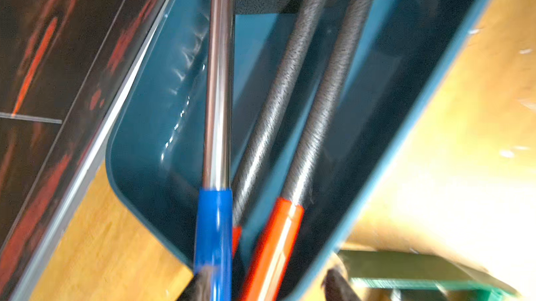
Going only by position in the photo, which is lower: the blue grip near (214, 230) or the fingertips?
The fingertips
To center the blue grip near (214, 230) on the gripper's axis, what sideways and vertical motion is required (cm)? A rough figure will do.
Left 3 cm / down 3 cm
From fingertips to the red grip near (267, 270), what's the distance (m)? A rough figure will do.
0.08 m
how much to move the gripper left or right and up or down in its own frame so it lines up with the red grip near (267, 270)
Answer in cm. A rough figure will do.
Right 1 cm / down 6 cm
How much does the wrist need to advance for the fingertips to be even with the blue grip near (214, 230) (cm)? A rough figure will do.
5 cm
